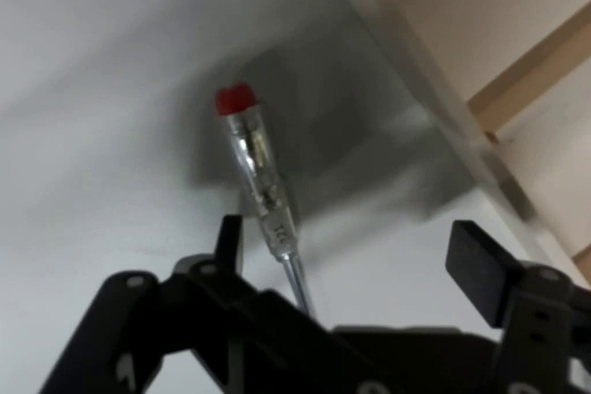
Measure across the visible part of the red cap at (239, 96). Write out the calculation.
Actual size ≈ 1.5 cm
Edge pixels: (216, 105), (253, 92)
Apparent size = √((253 - 216)² + (105 - 92)²) = 39 px
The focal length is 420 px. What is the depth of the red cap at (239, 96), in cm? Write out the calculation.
Distance = focal length · actual size / apparent size = 420 · 1.5 / 39 = 16.2 cm
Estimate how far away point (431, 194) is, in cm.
18.7
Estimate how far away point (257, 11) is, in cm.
15.6
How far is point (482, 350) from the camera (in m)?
0.09
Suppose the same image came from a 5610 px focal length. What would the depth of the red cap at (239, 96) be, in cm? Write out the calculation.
Distance = focal length · actual size / apparent size = 5610 · 1.5 / 39 = 215.8 cm
